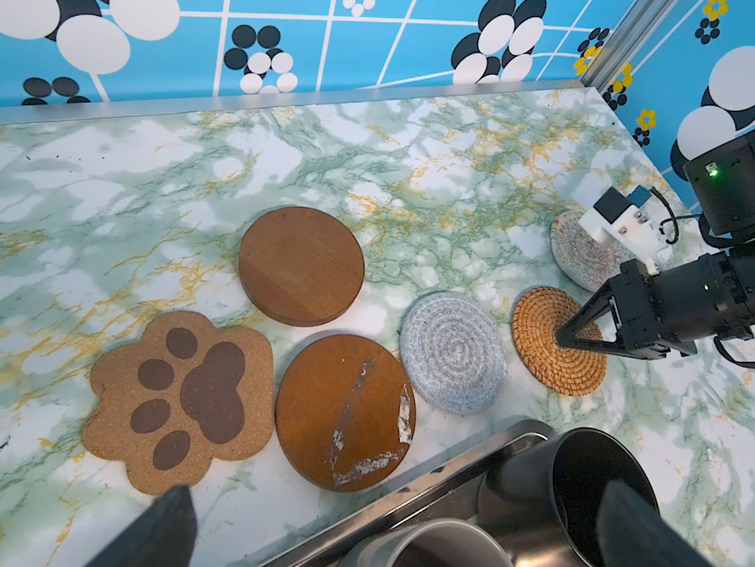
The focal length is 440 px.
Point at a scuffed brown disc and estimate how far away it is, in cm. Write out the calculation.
Position in the image: (343, 401)
Edges: (276, 413), (415, 413)
Apparent size = 415 - 276 = 139 px
True size ≈ 10.7 cm
Depth = focal length × true size / apparent size = 440 × 10.7 / 139 = 33.9 cm
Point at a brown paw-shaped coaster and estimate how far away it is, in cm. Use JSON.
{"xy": [185, 387], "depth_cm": 31.4}
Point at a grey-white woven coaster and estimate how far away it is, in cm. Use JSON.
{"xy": [448, 340], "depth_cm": 40.4}
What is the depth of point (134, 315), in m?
0.33
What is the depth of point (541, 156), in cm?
59.2
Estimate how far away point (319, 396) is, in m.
0.34
